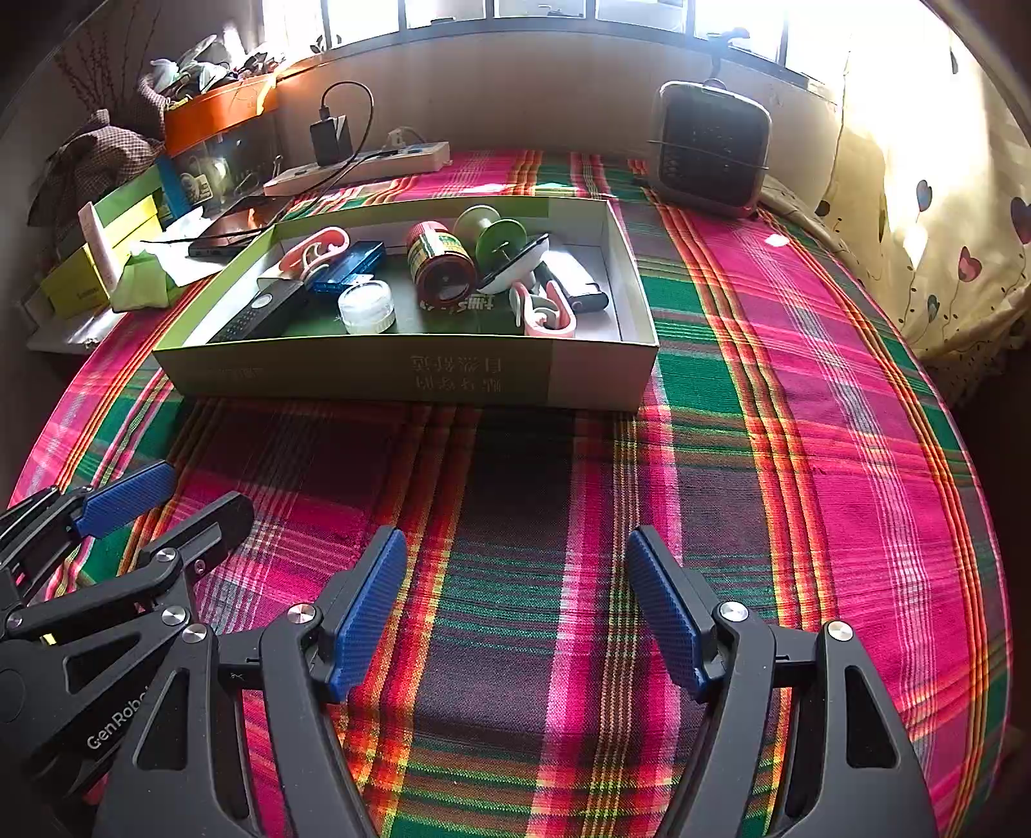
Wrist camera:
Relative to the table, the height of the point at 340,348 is 3.3 cm.
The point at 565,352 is 3.1 cm above the table.
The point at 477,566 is 0.0 cm above the table.
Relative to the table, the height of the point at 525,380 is 1.6 cm.
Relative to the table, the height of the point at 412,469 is 0.0 cm.
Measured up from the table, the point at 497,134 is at 1.9 cm.
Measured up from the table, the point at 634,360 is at 2.9 cm.
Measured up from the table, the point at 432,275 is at 2.3 cm.
